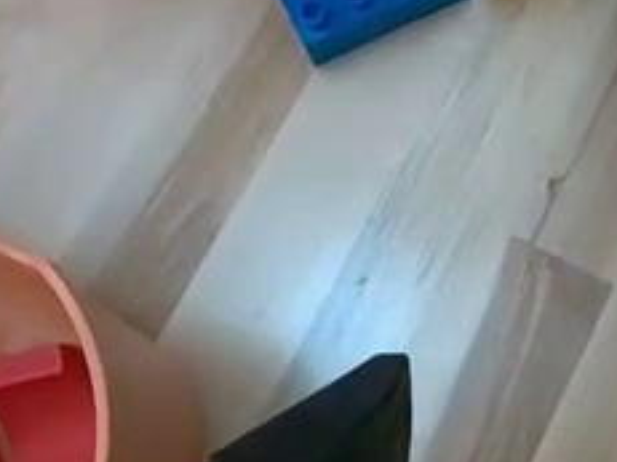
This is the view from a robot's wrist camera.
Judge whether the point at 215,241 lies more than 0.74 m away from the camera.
no
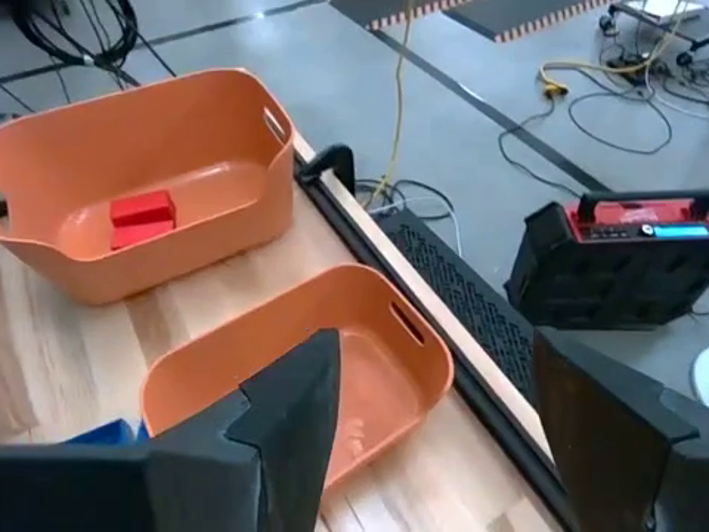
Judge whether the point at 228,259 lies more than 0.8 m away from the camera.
no
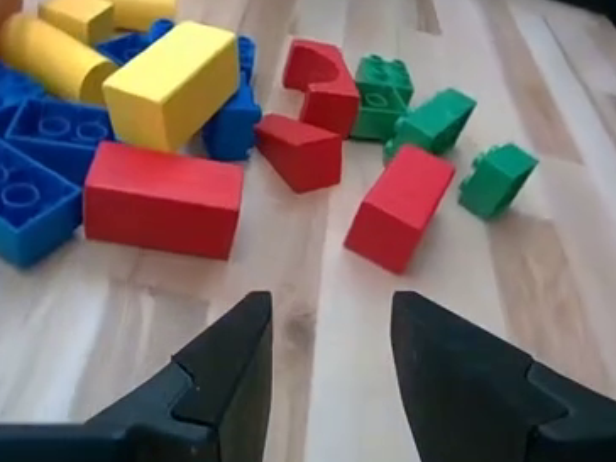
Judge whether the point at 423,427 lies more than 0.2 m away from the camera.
no
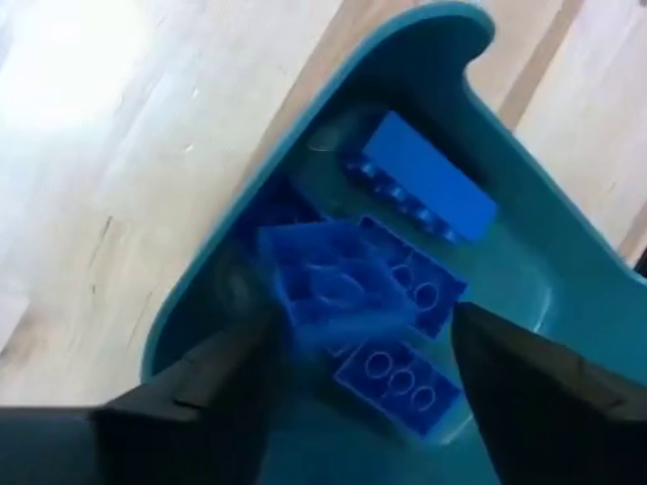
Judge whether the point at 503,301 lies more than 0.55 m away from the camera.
no
